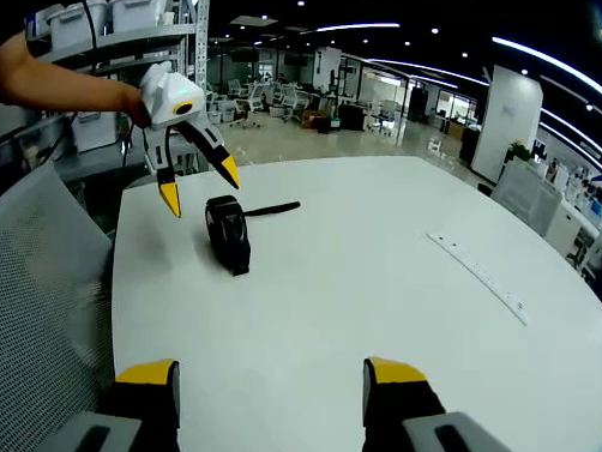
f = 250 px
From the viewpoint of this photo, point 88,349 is 19.1 cm away.
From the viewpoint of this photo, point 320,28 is 484.0 cm away.
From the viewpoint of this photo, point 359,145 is 431.1 cm away.
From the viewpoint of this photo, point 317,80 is 571.4 cm away.
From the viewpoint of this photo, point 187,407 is 17.9 cm away.
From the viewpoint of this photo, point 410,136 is 556.2 cm away.
